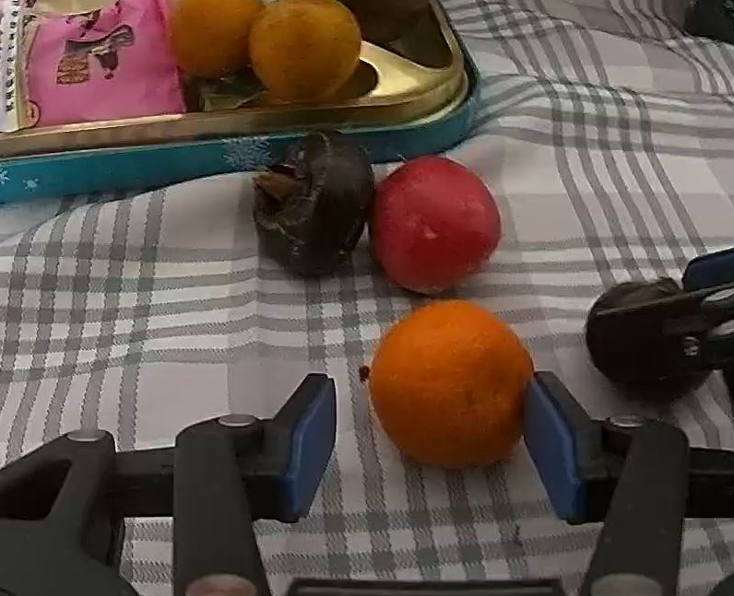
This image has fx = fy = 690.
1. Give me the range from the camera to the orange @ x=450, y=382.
0.155 metres from the camera.
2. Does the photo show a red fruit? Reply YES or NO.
YES
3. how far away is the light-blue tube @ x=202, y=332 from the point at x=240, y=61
There isn't a light-blue tube in this view.
